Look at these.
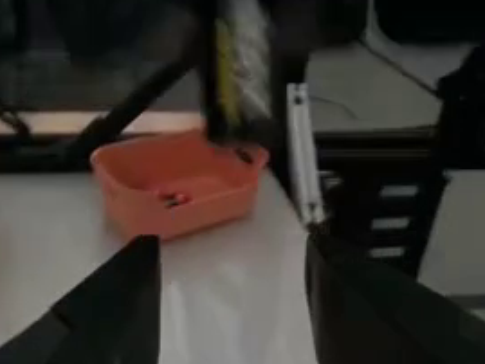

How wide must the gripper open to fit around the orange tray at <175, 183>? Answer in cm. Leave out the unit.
15.9
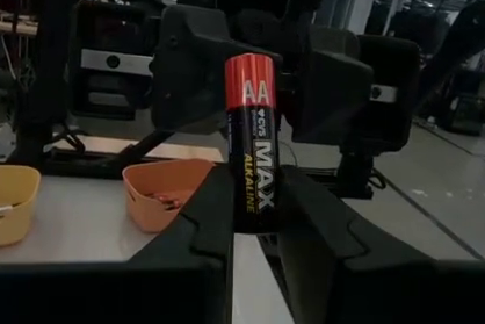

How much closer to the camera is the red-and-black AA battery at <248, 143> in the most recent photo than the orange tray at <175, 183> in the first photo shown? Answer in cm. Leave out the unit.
50.5
